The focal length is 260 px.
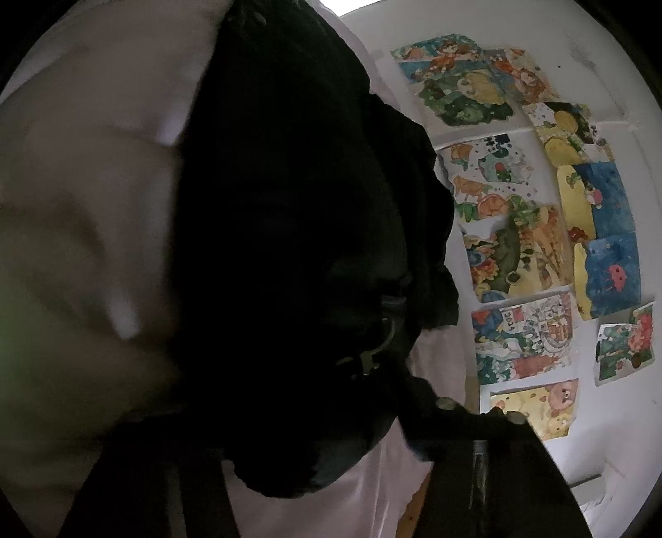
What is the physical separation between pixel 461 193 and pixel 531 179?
25.7 centimetres

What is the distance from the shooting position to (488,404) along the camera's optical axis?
688 millimetres

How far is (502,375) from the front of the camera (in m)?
0.662

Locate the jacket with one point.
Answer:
[298,248]

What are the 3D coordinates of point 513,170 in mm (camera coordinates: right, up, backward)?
(575, 357, -575)

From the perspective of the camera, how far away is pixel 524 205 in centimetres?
57.8

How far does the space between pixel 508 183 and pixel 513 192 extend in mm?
33

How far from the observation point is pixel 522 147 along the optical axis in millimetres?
542

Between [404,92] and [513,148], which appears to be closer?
[513,148]

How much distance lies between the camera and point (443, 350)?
1.412 feet

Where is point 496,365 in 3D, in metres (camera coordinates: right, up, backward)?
(0.549, -0.262, -0.672)

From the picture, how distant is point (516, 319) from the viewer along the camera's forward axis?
24.84 inches

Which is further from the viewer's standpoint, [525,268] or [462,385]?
[525,268]

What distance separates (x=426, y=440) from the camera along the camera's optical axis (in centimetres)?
6.1

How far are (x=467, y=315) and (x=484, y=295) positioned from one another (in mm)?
82

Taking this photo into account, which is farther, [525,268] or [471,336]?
[471,336]

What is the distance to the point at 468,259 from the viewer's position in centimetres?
69.2

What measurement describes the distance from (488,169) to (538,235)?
0.839 ft
